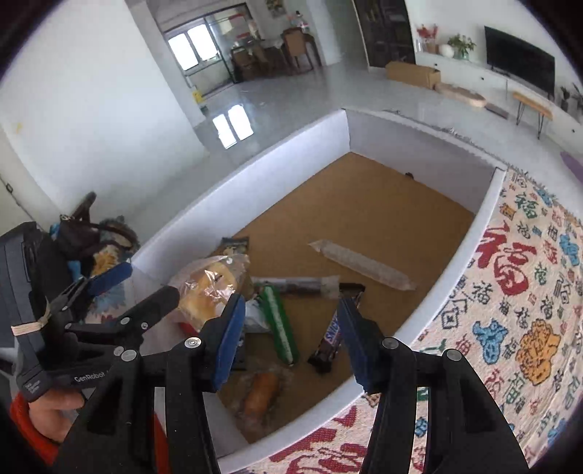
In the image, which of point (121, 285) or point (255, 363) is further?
point (121, 285)

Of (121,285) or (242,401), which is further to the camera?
(121,285)

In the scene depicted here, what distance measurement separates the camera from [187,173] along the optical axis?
1810 mm

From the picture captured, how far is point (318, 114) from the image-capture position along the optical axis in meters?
1.824

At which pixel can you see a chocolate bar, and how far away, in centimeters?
(332,335), 22.0 centimeters

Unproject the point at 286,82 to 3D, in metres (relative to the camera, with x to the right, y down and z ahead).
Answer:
(-0.021, -2.445, 2.833)

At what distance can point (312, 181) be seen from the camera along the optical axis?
0.399m

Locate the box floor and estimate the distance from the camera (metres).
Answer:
(364, 204), 0.333 metres

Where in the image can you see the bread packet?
[208,288]

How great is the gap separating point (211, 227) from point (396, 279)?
274mm

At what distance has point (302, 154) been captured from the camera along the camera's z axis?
1.197 ft

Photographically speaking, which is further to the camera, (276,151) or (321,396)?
(276,151)

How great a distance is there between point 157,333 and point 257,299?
13.7 centimetres

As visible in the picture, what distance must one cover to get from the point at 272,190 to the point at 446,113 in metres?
1.981

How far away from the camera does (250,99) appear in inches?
107.33

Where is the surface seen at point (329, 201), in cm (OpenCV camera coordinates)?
(6.7, -6.6, 35.9)

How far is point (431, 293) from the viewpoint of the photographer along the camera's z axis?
142 millimetres

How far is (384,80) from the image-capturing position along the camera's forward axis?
201.8cm

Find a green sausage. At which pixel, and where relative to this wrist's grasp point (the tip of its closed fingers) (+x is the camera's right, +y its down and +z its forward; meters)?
(281,328), offset (-0.009, 0.056, 0.096)

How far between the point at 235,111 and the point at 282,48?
5.207 ft

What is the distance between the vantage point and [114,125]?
45.07 inches

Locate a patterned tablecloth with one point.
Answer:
(510, 292)
